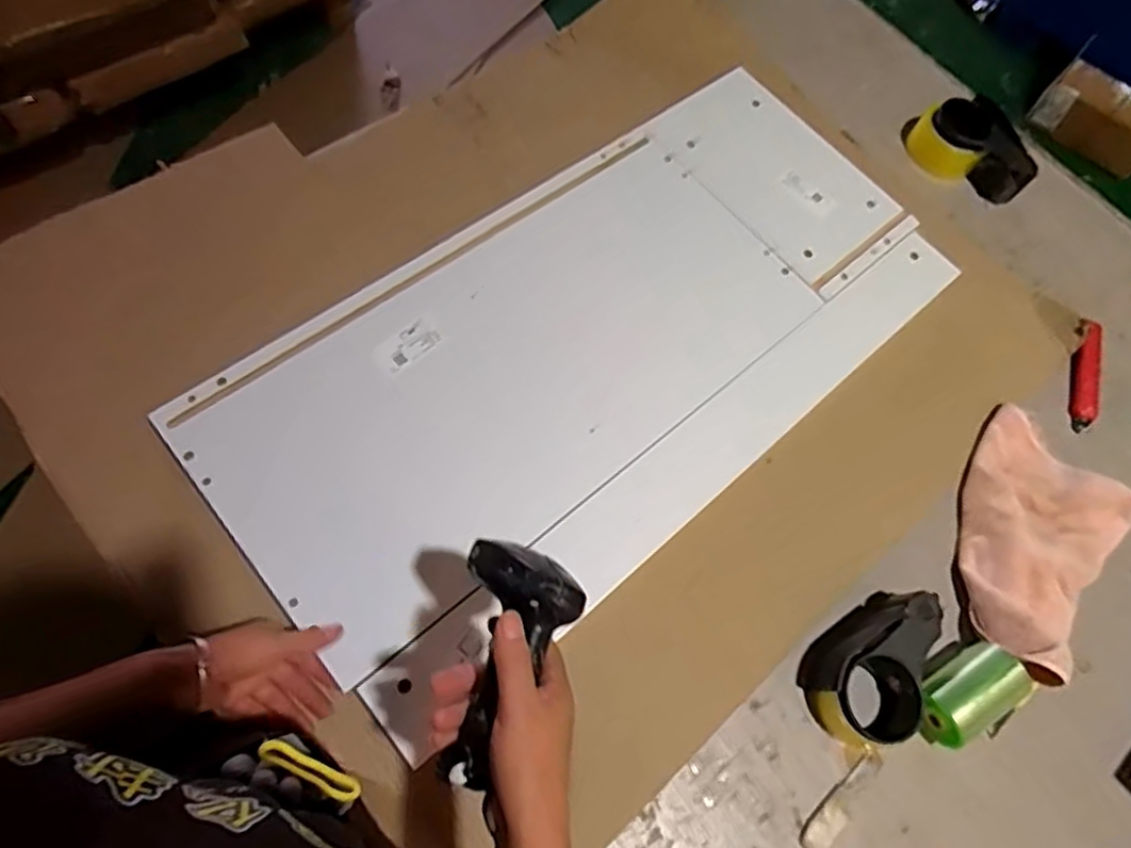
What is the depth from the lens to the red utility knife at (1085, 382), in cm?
85.8
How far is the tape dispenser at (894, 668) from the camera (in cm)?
67.5
